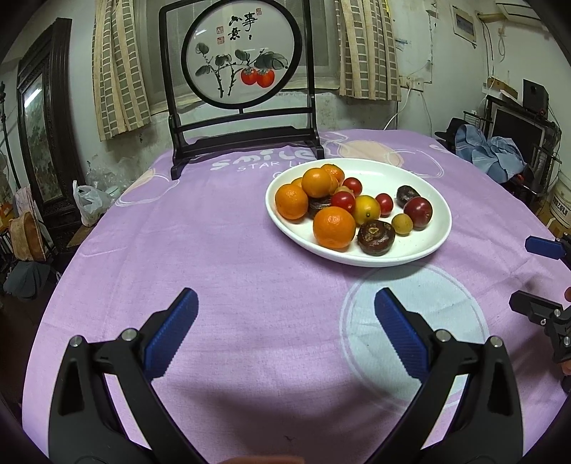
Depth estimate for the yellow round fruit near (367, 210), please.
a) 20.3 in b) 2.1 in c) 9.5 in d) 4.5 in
c
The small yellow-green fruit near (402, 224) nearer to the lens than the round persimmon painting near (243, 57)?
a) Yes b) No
a
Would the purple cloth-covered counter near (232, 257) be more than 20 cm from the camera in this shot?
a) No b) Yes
b
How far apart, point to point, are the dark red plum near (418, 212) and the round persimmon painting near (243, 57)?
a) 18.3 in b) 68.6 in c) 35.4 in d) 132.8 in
a
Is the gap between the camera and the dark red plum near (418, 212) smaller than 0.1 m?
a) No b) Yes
a
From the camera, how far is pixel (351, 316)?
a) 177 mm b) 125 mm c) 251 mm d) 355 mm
a
